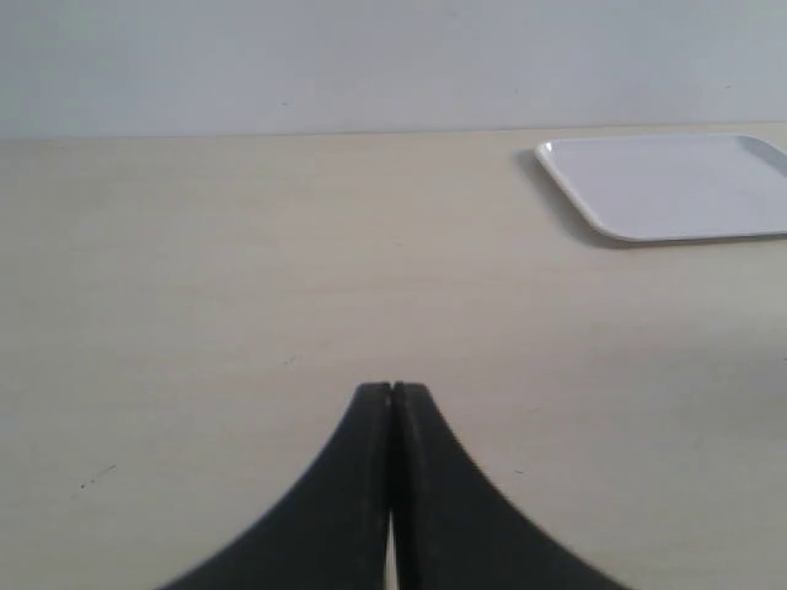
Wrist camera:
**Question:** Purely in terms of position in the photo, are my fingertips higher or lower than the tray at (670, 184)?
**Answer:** The fingertips are lower in the photo.

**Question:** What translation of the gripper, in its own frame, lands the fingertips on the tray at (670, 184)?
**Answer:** Measured from the fingertips in the gripper frame, the tray at (670, 184) lies 21.8 centimeters right, 3.5 centimeters down and 37.1 centimeters forward.

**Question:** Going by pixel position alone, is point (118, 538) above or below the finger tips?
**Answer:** Point (118, 538) appears below the finger tips in the 2D image.

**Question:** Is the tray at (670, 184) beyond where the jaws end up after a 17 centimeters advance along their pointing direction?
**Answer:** Yes

